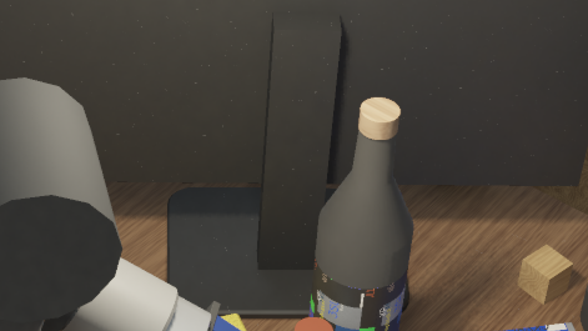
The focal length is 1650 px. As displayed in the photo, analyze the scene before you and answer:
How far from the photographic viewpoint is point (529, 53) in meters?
1.399

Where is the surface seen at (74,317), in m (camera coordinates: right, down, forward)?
(-0.152, 0.105, 1.143)

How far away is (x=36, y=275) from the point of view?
973 millimetres

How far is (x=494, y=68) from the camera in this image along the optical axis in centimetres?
140.8

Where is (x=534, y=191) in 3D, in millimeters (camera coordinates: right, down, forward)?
(240, 26, 1634)

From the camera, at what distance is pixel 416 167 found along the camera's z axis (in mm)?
1477

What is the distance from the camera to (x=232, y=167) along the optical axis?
1.464m

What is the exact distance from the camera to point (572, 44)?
1.396 meters

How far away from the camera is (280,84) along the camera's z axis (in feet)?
4.503

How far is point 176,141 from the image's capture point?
1.441 metres

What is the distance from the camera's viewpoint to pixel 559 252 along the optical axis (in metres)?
1.568
